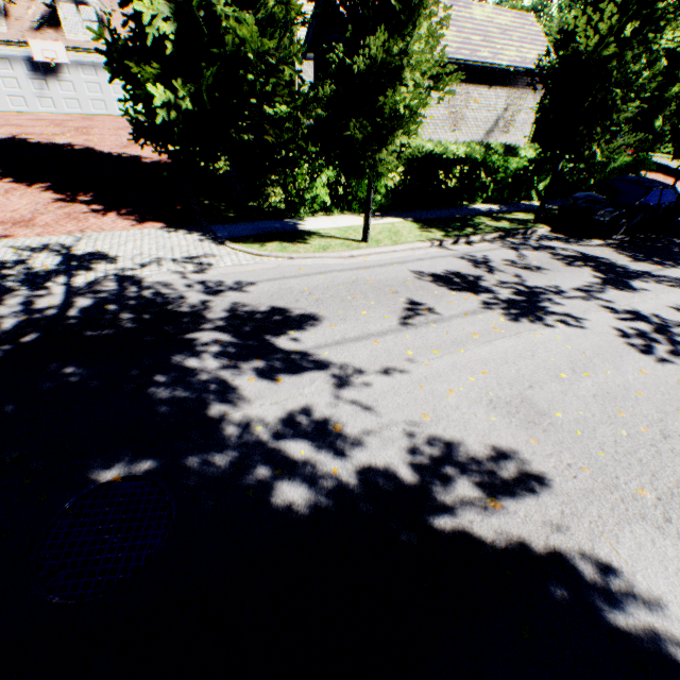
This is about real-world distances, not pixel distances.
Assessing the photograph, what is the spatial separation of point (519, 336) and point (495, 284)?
2257 millimetres

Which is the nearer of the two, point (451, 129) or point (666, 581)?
point (666, 581)

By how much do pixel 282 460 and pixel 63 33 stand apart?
31219 millimetres

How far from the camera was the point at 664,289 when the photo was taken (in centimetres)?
843

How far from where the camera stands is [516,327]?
6.57 meters

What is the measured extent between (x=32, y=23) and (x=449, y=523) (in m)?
33.5

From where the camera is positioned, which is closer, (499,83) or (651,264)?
(651,264)

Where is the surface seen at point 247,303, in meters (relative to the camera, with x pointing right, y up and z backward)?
(-1.84, 0.73, -6.74)

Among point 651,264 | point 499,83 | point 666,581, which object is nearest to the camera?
point 666,581

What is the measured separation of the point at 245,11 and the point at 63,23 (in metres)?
21.0

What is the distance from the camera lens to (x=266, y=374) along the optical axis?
5.09 m

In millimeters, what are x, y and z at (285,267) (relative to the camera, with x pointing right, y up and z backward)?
(-1324, 1761, -8227)

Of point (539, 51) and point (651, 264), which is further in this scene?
point (539, 51)

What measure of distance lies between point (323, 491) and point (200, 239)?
802 centimetres

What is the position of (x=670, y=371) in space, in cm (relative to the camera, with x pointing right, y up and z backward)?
(555, -53, -570)

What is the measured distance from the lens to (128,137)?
1720 cm

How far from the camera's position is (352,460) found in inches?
157

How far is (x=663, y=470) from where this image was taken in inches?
161

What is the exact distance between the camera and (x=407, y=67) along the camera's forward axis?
6.89 meters

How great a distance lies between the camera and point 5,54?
20.2 metres

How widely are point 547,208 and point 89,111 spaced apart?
28867mm

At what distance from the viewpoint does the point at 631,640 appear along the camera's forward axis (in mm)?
2771

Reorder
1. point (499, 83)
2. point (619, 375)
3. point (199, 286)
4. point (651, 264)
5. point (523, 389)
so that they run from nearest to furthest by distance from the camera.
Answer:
point (523, 389) → point (619, 375) → point (199, 286) → point (651, 264) → point (499, 83)
